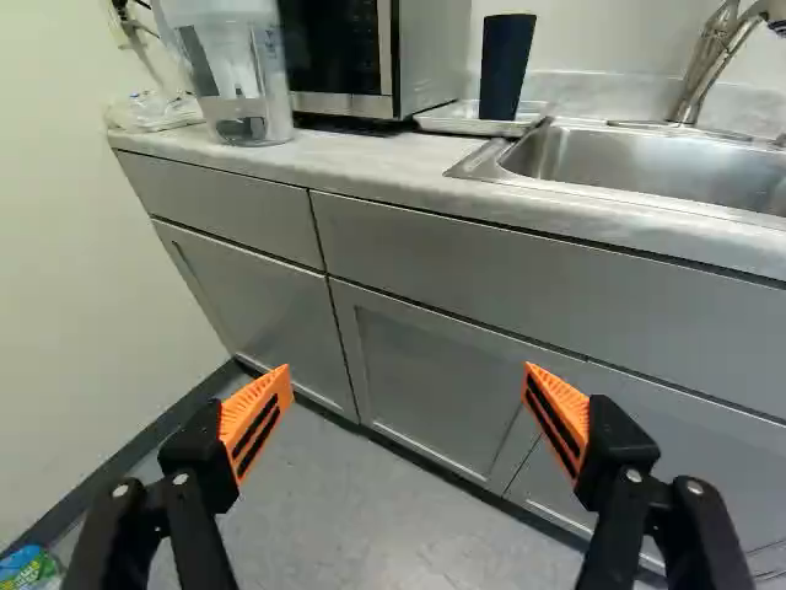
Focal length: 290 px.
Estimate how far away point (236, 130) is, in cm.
50.2
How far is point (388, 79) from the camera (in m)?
0.49
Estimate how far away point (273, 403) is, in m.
0.16
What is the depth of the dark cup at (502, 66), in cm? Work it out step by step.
Actual size ≈ 7.8 cm
Edges: (482, 65), (526, 68)
Size in the image = √((526 - 482)² + (68 - 65)²) = 44 px
Distance = focal length · actual size / size in the image = 290 · 7.8 / 44 = 51.4 cm
